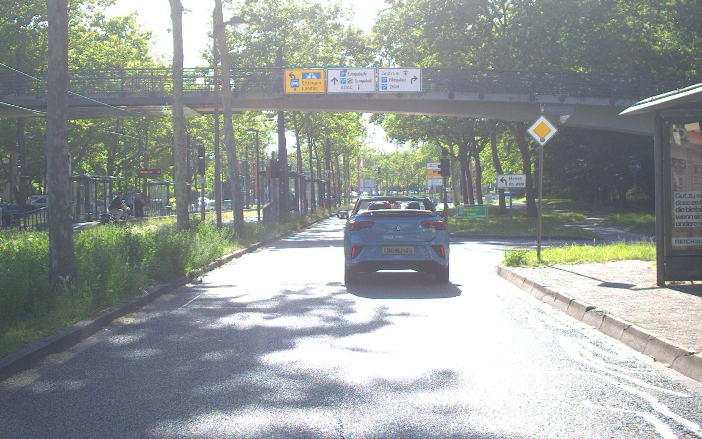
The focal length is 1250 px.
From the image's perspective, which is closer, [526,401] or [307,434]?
[307,434]

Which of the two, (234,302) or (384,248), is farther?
(384,248)

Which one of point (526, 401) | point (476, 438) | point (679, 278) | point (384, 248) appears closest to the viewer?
point (476, 438)

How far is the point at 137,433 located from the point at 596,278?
12.3 metres

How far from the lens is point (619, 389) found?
9.69m

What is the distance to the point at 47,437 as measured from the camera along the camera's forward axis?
783cm

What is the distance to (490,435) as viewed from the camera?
310 inches

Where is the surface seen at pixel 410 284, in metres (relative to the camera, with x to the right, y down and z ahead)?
(1.01, 1.13, 20.58)

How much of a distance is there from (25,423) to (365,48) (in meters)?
53.4

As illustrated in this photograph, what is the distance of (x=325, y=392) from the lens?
31.5 feet

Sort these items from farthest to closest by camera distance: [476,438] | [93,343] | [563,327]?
1. [563,327]
2. [93,343]
3. [476,438]

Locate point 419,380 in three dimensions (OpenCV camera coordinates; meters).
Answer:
(0.57, 1.33, 10.14)

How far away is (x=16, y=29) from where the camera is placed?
62.9m

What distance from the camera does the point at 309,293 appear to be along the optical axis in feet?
61.7

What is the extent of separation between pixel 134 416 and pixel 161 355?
3179 mm

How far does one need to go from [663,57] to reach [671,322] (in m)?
46.8

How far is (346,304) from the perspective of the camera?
56.6ft

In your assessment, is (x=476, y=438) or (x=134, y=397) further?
(x=134, y=397)

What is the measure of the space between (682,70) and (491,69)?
32.8 ft

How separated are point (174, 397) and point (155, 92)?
139 ft

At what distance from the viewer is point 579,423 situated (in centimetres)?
840

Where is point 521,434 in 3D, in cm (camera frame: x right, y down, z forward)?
(110, 138, 792)

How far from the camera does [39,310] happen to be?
13.9 meters
